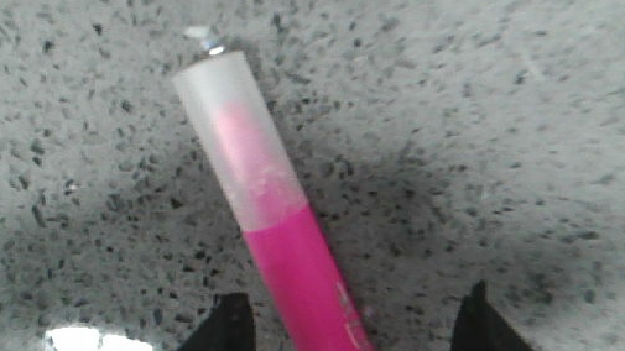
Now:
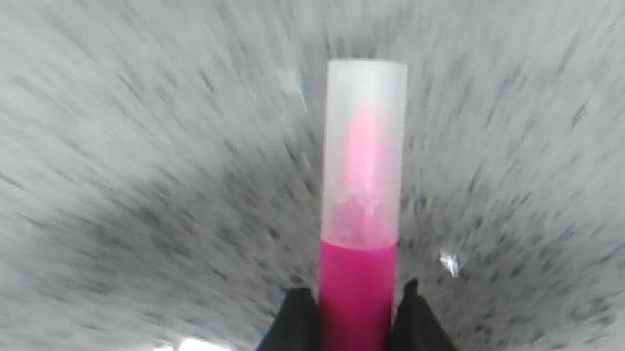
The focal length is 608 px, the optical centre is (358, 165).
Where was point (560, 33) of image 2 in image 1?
[493, 0]
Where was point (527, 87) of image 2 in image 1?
[458, 58]
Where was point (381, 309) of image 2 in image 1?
moved
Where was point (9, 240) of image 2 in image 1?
out of view
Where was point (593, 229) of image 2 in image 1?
[523, 211]
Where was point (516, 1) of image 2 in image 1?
out of view
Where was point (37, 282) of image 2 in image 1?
out of view
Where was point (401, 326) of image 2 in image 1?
on the gripper
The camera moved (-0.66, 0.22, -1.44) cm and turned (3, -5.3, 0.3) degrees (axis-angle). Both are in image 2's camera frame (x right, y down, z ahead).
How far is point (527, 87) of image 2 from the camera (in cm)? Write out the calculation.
In image 1: (458, 58)
Lens distortion: small
With the camera's turn undone = (458, 58) rotated by (-3, 5.3, -0.3) degrees = (515, 88)
Parallax in x = 515 − 527 = -12 px
Pixels from centre = 515 − 358 = 157 px
Depth = (focal length × move right − pixels from centre × move ahead) / parallax = (608 × (-0.66) − 157 × (-1.44)) / (-12) = (-401.28 − (-226.08)) / (-12) = -175.2 / (-12) = 14.6 cm
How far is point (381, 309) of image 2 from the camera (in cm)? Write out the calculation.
In image 1: it moved, so can't triangulate
Depth ≈ 10.2 cm
